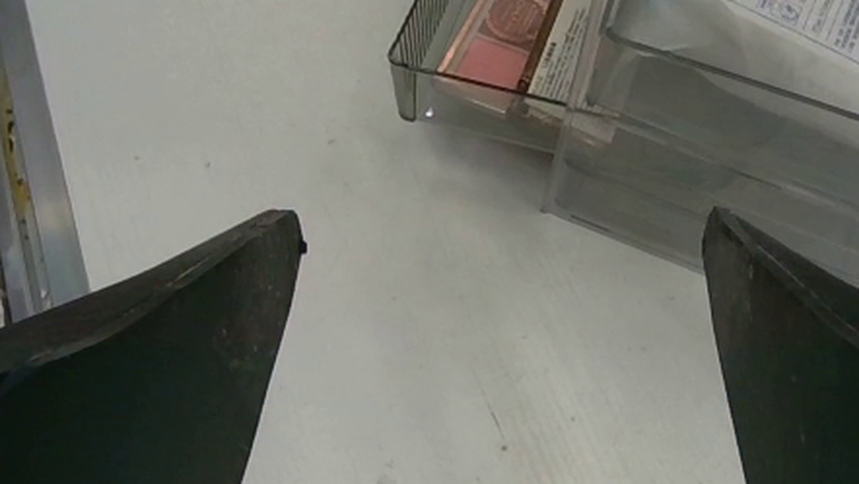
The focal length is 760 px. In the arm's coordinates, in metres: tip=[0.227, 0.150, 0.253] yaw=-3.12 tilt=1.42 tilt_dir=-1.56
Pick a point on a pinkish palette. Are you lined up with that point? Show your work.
Pinkish palette: pixel (517, 20)
Where the gripper would land if lowered vertically: (461, 442)
Error right in the image: about 0.015 m
Error up in the image: about 0.192 m
Image right, in the arm's axes = (cos(yaw), sin(yaw)) = (cos(-3.12), sin(-3.12)) = (-1.000, -0.022)
Image up, in the arm's axes = (-sin(yaw), cos(yaw)) = (0.022, -1.000)
Move = error right * image right + error up * image up = 0.015 * (-1.000, -0.022) + 0.192 * (0.022, -1.000) = (-0.011, -0.192) m
Target = tip + move = (0.227, 0.150) + (-0.011, -0.192) = (0.216, -0.042) m
Distance to move = sqrt((-0.011)^2 + (-0.192)^2) = 0.192 m
Lined up (within 0.02 m)? 0.192 >= 0.02, so no
